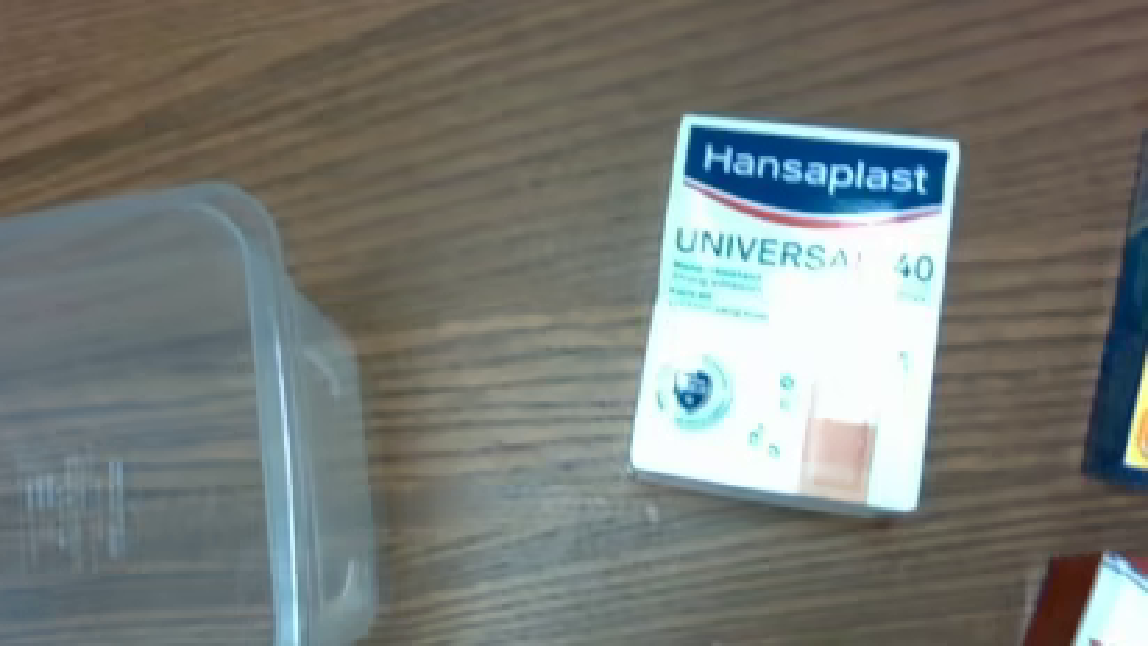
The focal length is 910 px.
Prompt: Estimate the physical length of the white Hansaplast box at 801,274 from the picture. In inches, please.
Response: 4.3 inches

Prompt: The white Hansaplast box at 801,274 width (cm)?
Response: 7.8 centimetres

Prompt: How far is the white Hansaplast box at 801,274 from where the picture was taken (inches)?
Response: 10.2 inches

